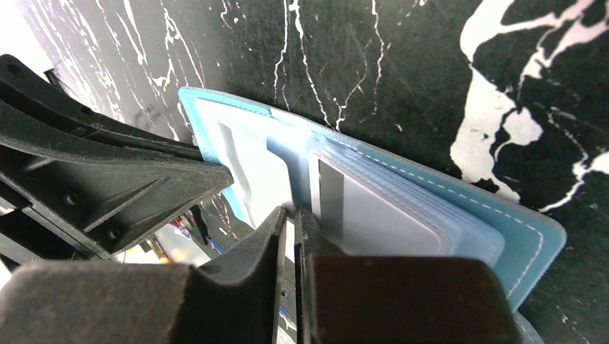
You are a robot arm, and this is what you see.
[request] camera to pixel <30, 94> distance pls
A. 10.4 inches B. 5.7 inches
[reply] B
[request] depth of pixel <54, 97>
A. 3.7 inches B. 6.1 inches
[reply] B
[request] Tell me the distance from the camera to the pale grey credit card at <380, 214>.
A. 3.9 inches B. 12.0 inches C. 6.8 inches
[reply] A
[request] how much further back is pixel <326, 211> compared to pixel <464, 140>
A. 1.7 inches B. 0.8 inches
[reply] A
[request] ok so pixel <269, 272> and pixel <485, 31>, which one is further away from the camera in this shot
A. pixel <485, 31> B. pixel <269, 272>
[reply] B
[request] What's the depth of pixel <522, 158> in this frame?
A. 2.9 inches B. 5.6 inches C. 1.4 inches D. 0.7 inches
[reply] A
